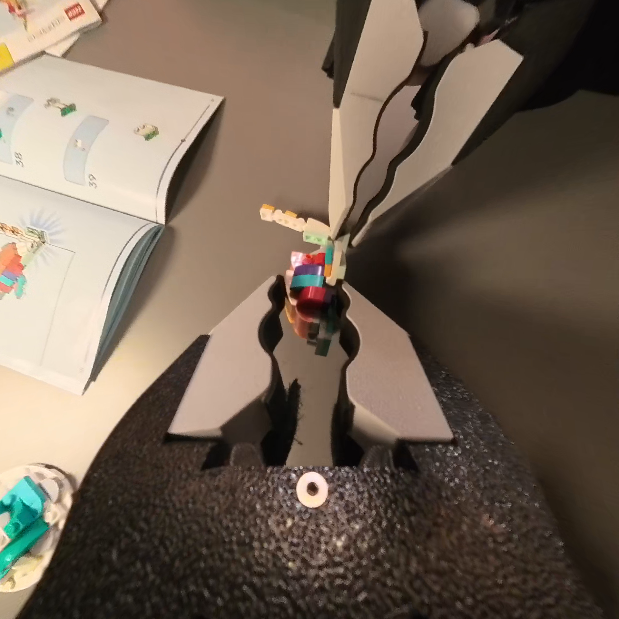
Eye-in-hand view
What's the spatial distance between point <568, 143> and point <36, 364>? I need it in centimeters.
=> 41.2 cm
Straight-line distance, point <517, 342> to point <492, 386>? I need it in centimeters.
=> 3.3 cm
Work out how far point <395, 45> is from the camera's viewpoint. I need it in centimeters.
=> 10.5 cm
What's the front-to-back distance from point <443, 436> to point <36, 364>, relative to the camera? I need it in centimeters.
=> 11.0 cm
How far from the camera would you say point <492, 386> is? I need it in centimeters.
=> 16.3 cm
